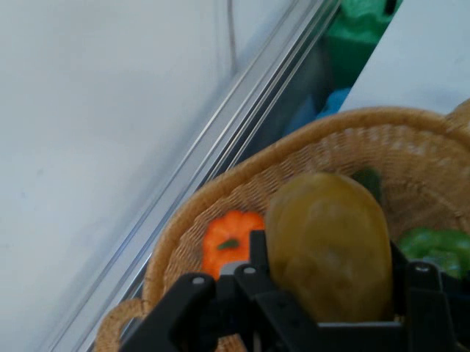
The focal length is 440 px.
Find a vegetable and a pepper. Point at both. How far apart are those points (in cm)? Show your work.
Vegetable: at (330, 257), depth ≈ 13.8 cm
Pepper: at (444, 247), depth ≈ 35.9 cm
Gap across the image ≈ 14.2 cm
Depth gap = 35.9 - 13.8 = 22.1 cm
Total distance = √(gap across the image² + depth gap²) = √(14.2² + 22.1²) = 26.3 cm
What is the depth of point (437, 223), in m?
0.45
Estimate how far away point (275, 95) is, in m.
0.75
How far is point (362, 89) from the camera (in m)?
0.61
